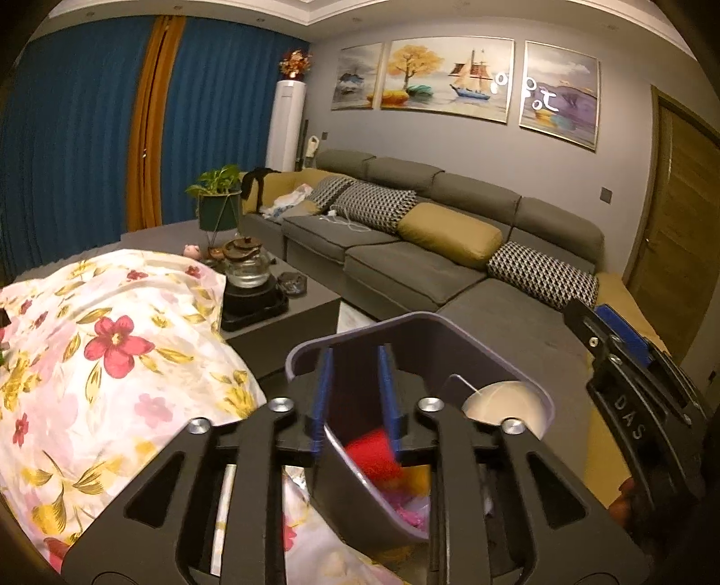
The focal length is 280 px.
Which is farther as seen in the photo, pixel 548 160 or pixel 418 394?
pixel 548 160

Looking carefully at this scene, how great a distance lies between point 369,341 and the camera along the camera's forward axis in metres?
0.315

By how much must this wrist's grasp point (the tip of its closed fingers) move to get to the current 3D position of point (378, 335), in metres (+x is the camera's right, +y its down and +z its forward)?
(0.024, 0.023, 0.190)

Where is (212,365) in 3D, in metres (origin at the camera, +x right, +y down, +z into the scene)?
(-0.135, 0.073, 0.220)

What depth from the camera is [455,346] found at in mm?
340

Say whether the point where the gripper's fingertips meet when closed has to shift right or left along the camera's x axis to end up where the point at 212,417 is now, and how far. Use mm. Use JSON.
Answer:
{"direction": "left", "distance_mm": 104}

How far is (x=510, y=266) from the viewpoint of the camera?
4.335ft

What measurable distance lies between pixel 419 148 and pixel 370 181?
513mm

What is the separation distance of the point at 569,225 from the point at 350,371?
5.605 ft

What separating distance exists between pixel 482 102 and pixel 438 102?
373 millimetres

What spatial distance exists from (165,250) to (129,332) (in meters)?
1.081

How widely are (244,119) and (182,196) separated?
1.071 metres

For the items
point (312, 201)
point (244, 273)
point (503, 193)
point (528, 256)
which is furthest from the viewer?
point (312, 201)

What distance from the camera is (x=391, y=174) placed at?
6.744 ft

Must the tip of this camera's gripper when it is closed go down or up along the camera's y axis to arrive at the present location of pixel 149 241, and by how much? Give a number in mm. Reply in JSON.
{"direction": "up", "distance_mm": 267}

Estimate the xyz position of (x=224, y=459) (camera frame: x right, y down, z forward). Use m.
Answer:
(-0.041, 0.053, 0.064)

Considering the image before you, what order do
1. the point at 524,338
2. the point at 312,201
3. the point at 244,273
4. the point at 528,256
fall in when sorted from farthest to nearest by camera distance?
the point at 312,201 → the point at 528,256 → the point at 524,338 → the point at 244,273

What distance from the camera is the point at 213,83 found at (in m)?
1.946

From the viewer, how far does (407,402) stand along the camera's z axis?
0.264 ft

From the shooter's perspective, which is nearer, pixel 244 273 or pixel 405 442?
pixel 405 442

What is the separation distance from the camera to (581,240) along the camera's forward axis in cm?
124.4

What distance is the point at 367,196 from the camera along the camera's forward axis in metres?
1.921

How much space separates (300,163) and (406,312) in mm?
2462

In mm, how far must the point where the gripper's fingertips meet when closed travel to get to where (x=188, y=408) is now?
134

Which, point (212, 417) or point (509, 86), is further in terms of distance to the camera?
point (509, 86)

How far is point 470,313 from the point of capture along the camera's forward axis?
3.285 feet

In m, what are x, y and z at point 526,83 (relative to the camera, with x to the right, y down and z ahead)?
(1.226, -1.481, 1.282)
